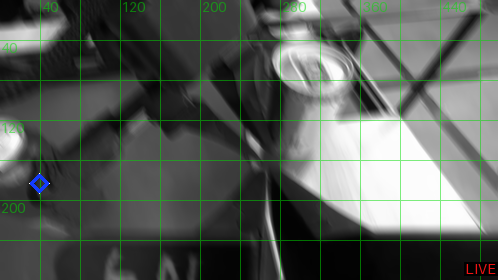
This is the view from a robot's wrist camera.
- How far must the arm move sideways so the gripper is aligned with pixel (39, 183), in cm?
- Left 17.6 cm
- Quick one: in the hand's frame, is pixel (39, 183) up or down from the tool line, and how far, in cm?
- Down 4.6 cm
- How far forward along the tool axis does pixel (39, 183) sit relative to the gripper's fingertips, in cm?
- 7.8 cm
